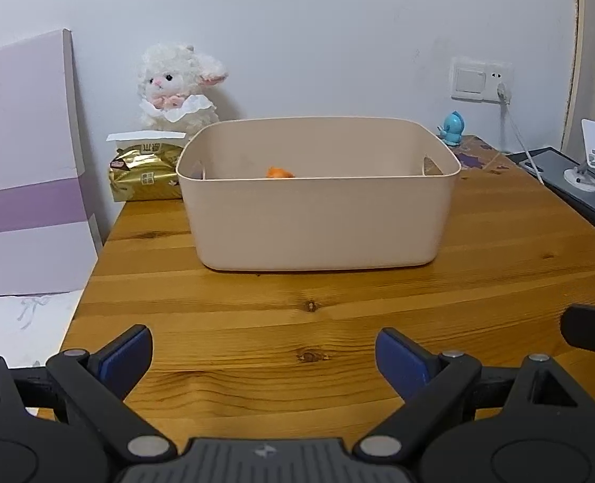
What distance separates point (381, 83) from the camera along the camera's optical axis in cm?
77.5

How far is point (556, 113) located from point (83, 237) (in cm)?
119.9

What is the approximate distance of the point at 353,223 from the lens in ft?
1.268

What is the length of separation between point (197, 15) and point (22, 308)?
2.410ft

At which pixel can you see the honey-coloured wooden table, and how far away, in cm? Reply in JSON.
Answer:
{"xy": [318, 310], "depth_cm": 38.8}

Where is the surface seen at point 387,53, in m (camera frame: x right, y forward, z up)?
(0.192, 0.741, 0.387)

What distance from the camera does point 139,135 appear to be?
1.821ft

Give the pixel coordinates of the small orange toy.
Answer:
(279, 172)

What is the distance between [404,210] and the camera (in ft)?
1.249

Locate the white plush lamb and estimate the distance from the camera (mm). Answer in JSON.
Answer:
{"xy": [180, 96], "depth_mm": 624}

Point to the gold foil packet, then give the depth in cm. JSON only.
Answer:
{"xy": [144, 172], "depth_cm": 57.3}

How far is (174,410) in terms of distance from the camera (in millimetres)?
288

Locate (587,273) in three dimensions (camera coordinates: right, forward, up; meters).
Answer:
(0.387, 0.420, -0.043)

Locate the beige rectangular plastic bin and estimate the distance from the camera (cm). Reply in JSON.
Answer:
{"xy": [318, 209], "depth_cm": 37.5}

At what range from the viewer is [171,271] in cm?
44.4

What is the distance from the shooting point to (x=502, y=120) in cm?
85.5

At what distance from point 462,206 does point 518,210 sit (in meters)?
0.098

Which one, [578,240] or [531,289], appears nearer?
[531,289]

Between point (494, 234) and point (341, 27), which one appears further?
point (341, 27)

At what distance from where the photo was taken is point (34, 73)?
1.925ft

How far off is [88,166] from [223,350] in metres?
0.634
